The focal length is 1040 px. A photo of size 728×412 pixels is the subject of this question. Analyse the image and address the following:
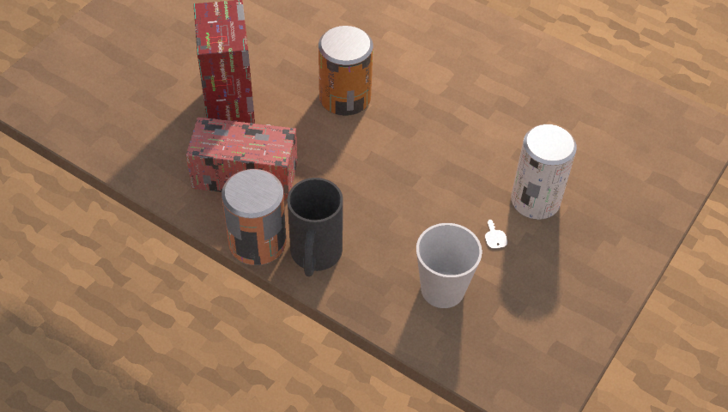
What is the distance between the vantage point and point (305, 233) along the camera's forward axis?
1.253 metres

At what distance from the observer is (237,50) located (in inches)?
51.70

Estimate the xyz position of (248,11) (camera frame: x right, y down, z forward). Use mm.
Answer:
(-177, -298, 1595)

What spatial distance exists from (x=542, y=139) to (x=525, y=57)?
29.0cm

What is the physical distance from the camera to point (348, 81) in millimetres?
1411

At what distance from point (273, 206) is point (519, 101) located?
446 millimetres

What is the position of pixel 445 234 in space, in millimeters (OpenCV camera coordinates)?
(100, 35, 1267)

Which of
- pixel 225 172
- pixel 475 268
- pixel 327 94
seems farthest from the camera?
pixel 327 94

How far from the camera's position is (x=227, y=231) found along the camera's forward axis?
4.231 ft

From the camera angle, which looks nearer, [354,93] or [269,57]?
[354,93]

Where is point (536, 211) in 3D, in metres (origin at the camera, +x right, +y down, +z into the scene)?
(0.225, 0.007, 1.354)

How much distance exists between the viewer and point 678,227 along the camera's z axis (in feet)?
4.493

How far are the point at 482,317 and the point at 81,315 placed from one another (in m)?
1.210

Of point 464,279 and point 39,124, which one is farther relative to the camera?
point 39,124

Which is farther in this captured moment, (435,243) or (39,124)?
(39,124)

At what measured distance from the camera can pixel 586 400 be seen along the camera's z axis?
1.220 meters

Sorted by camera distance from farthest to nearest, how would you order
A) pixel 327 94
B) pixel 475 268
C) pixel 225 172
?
pixel 327 94, pixel 225 172, pixel 475 268

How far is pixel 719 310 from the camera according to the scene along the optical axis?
2270 millimetres

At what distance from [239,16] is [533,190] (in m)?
0.440

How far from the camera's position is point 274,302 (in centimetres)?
225.6

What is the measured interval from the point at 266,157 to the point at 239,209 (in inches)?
4.71

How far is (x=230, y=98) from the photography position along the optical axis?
1379 millimetres

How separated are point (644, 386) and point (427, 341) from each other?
1049 mm
